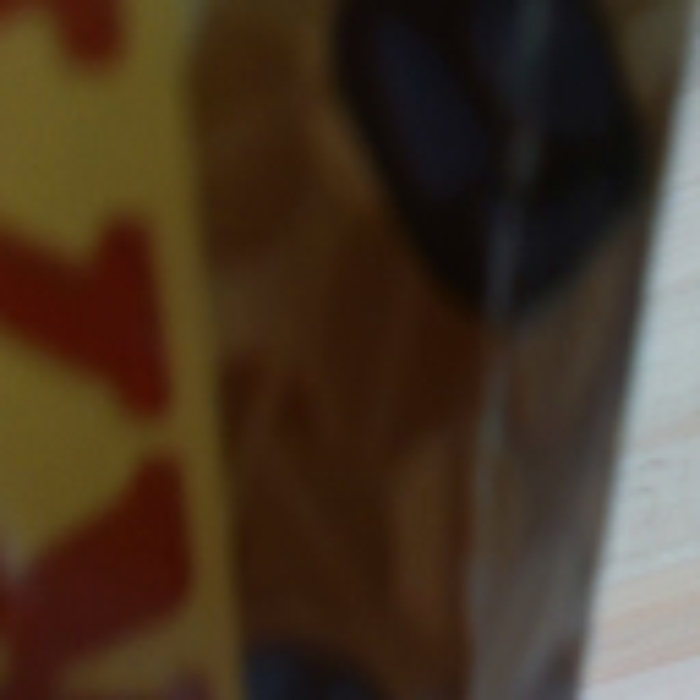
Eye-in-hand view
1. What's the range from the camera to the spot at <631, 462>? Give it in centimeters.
19.3 centimeters or so.
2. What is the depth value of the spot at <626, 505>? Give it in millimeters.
About 199 millimeters.
